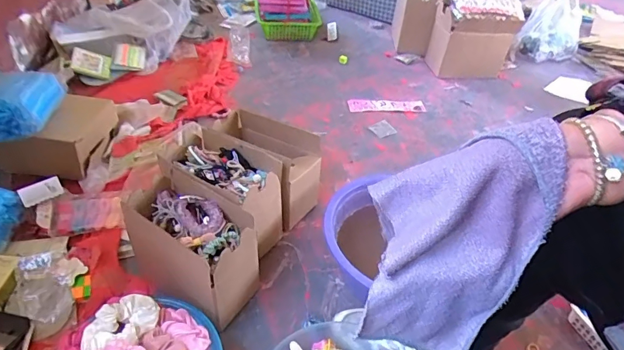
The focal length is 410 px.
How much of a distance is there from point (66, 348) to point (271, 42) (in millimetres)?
1294

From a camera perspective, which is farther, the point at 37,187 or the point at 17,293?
the point at 37,187

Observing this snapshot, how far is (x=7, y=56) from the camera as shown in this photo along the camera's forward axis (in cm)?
115.8

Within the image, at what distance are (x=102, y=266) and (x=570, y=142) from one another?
73.0 centimetres

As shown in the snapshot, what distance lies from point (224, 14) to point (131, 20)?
491 mm

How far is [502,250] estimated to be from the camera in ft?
0.987

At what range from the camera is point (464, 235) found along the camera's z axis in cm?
30.9

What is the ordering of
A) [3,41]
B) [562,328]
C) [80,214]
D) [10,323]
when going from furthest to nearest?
[3,41] → [80,214] → [562,328] → [10,323]

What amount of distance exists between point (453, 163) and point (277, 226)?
1.760 feet

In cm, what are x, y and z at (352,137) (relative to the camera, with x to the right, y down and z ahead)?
(10.9, -10.1, 112.6)

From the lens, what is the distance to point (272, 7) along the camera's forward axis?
1524 mm

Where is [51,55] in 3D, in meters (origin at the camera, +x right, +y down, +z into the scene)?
(-0.790, -0.364, 1.255)

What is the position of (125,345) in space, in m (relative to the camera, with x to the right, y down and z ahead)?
(-0.231, 0.212, 0.515)

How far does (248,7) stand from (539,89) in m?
1.250

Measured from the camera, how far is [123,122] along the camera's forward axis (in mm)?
1030

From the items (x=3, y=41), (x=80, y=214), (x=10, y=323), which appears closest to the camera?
(x=10, y=323)

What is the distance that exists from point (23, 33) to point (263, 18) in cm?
75.7

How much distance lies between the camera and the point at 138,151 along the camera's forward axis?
3.264 ft

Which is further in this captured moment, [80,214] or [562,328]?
[80,214]

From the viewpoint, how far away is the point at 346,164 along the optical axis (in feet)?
3.376

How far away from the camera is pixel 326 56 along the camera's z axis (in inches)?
58.62

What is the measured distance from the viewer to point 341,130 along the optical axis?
1153mm

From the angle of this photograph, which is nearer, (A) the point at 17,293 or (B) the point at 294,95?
(A) the point at 17,293
